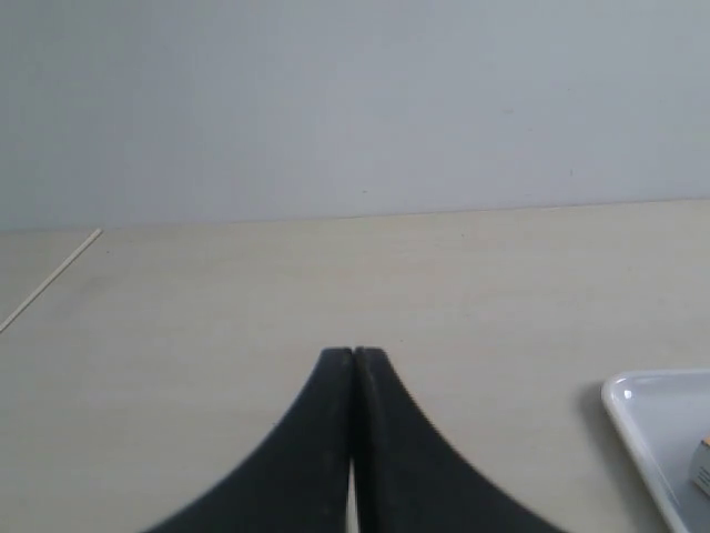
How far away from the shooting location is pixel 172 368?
0.456 metres

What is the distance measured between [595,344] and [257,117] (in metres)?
0.419

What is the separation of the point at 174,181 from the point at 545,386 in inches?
19.00

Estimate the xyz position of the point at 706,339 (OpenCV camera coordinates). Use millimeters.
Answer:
(281, 77, 439)

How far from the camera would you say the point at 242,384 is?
1.416 ft

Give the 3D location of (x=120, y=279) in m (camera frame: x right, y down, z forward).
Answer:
(-0.254, 0.041, 0.599)

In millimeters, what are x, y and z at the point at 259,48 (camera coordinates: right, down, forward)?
(-100, -205, 583)

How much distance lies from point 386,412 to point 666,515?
0.299 metres

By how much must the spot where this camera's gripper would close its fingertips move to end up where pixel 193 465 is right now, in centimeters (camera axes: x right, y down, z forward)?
(-10.7, 11.6, 24.4)

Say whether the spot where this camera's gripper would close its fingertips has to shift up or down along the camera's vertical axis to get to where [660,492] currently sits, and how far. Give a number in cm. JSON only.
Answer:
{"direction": "down", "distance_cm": 11.1}

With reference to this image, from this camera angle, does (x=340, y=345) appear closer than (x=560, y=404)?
No

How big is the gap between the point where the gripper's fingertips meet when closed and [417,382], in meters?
0.312

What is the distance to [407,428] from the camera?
83 millimetres

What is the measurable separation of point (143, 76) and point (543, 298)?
1.563 feet

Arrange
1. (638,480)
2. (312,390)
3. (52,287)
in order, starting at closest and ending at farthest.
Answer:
(312,390), (638,480), (52,287)

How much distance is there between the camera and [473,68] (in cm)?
58.9

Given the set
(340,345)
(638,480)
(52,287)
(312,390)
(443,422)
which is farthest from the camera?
(52,287)

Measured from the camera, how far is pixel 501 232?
0.630 metres

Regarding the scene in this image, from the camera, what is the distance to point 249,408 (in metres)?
0.407

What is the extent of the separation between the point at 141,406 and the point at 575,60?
534 mm

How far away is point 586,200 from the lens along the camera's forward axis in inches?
26.45

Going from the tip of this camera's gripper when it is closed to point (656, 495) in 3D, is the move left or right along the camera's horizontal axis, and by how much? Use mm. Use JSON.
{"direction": "right", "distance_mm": 171}

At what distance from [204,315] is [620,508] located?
369mm

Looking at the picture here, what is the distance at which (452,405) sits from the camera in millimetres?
395

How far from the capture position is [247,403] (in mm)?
412

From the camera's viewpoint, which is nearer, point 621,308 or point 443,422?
point 443,422
